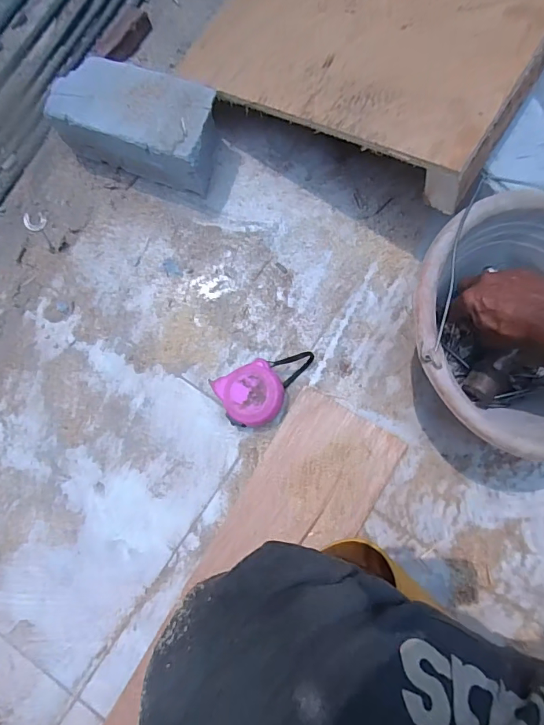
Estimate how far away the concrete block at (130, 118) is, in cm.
62.0
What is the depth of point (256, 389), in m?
0.568
